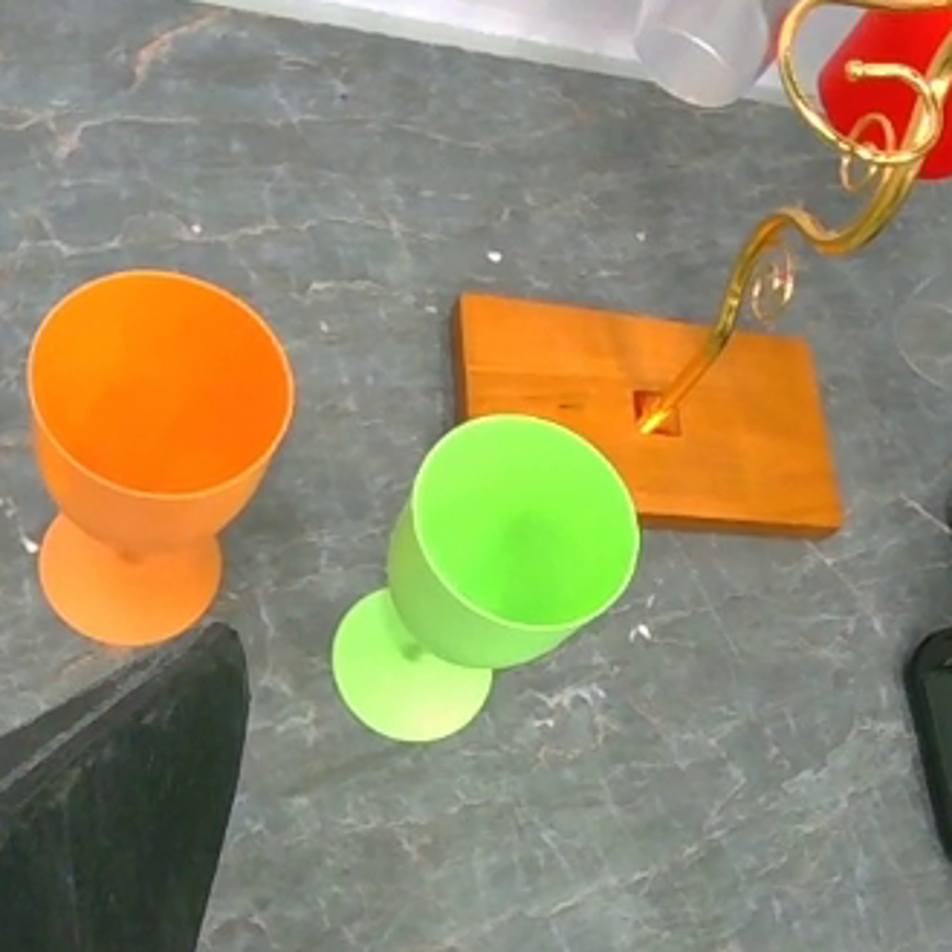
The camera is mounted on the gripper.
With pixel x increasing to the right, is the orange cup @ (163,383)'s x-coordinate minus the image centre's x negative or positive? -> Negative
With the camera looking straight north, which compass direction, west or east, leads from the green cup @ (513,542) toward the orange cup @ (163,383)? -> West
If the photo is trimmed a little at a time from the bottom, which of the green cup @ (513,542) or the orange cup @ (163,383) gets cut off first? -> The green cup
